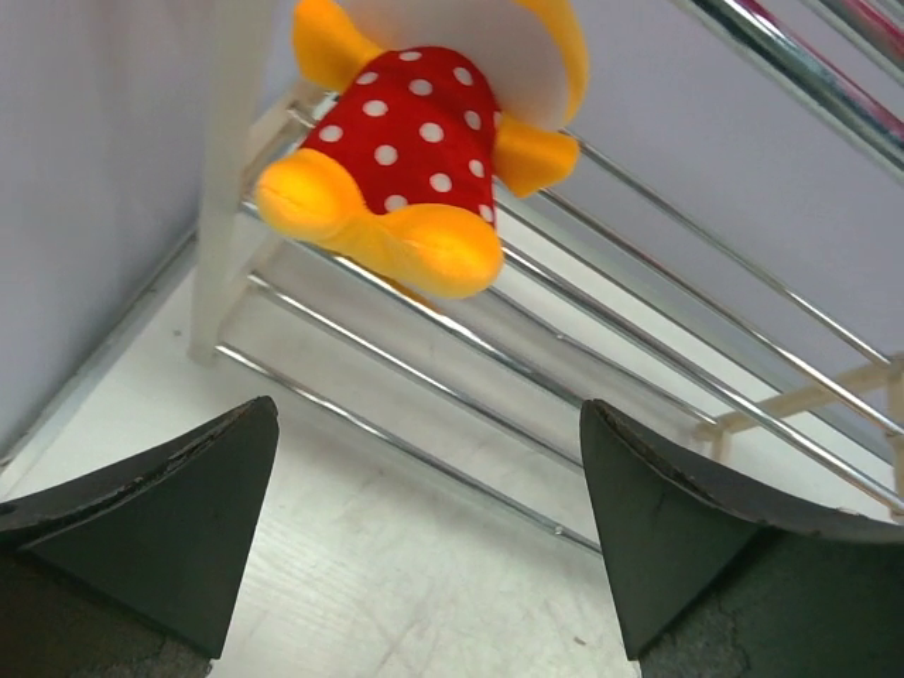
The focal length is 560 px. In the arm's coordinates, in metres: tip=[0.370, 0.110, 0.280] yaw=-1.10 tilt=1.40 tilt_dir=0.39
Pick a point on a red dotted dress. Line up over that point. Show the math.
Red dotted dress: at (413, 126)
Going straight down, the gripper lands at: (273, 546)
Gap right in the picture ≈ -0.006 m, ignoring height (the point only appears right of the landing spot because of the viewpoint)
Gap up in the picture ≈ 0.120 m
Picture right, in the arm's axes = (cos(yaw), sin(yaw)) = (cos(-1.10), sin(-1.10)) = (0.454, -0.891)
Picture up, in the arm's axes = (-sin(yaw), cos(yaw)) = (0.891, 0.454)
Move = gap right * picture right + gap up * picture up = -0.006 * (0.454, -0.891) + 0.120 * (0.891, 0.454) = (0.104, 0.060) m
New position = tip + move = (0.370, 0.110) + (0.104, 0.060) = (0.474, 0.170) m
Distance to move = sqrt(0.104^2 + 0.060^2) = 0.120 m
Lined up already (within 0.02 m)? 0.120 >= 0.02, so no
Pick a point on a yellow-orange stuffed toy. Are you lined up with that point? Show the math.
Yellow-orange stuffed toy: at (459, 91)
Going straight down, the gripper lands at: (273, 546)
Gap right in the picture ≈ 0.010 m
Gap up in the picture ≈ 0.141 m
Picture right, in the arm's axes = (cos(yaw), sin(yaw)) = (cos(-1.10), sin(-1.10)) = (0.454, -0.891)
Picture up, in the arm's axes = (-sin(yaw), cos(yaw)) = (0.891, 0.454)
Move = gap right * picture right + gap up * picture up = 0.010 * (0.454, -0.891) + 0.141 * (0.891, 0.454) = (0.130, 0.055) m
New position = tip + move = (0.370, 0.110) + (0.130, 0.055) = (0.500, 0.165) m
Distance to move = sqrt(0.130^2 + 0.055^2) = 0.141 m
Lined up (within 0.02 m)? 0.141 >= 0.02, so no
